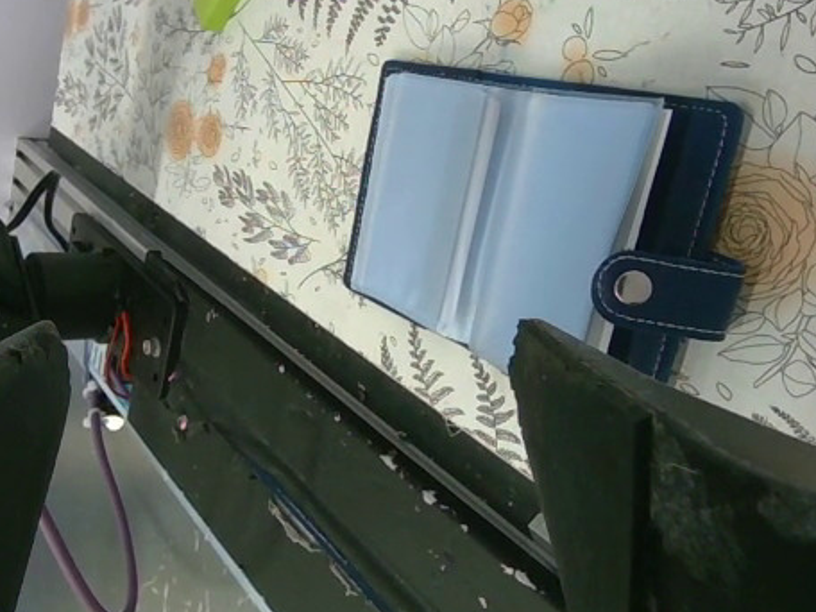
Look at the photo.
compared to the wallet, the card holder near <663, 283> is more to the right in this shot.
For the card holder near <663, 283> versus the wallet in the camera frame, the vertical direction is down.
